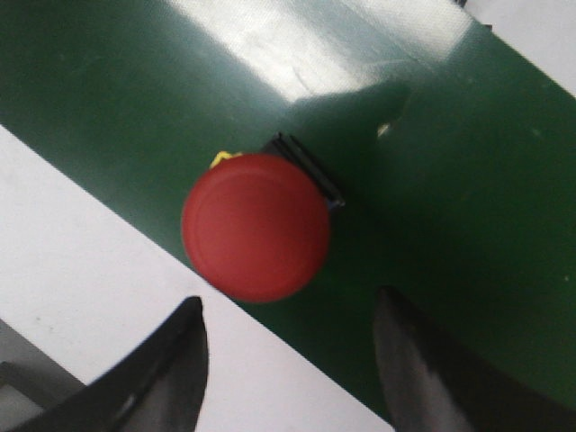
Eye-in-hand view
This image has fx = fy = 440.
Aiming the tool tip at the red button located at (x=256, y=220) without moving forward requires 10 mm left and 29 mm up.
